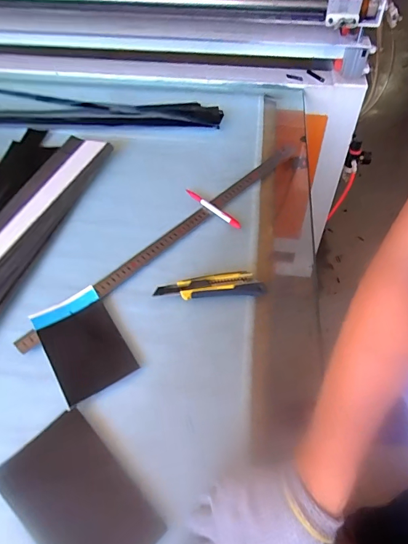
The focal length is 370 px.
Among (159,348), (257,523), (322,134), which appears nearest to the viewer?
(257,523)

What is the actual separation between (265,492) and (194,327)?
24.8 centimetres

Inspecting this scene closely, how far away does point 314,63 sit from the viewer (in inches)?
39.11

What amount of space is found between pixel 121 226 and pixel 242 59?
0.619 meters

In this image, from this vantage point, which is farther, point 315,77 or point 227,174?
point 315,77

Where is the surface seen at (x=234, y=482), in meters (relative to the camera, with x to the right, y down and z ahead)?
(0.031, 0.205, 0.356)

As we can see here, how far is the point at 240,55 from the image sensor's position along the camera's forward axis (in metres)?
0.972

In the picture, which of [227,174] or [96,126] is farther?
[96,126]

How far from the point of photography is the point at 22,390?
0.509 metres

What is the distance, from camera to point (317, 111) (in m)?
1.011

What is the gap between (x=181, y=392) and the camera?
0.488 metres

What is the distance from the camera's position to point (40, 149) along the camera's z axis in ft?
2.767

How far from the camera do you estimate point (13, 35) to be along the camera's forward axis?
1.023 meters

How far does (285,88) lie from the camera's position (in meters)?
0.976

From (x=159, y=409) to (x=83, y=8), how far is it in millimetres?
949

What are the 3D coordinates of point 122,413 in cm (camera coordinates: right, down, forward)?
(-9.8, 17.5, 46.5)

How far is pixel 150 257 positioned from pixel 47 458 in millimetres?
314

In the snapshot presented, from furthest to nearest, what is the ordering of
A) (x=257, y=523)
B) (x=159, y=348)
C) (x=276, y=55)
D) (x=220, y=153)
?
(x=276, y=55), (x=220, y=153), (x=159, y=348), (x=257, y=523)

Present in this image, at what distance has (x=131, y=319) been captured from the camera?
1.831 ft

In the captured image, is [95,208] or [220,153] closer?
[95,208]

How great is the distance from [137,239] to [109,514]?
1.350ft

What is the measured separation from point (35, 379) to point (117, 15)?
85.8cm

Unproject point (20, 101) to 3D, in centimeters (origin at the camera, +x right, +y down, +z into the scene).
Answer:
(-44.6, -41.9, 96.8)
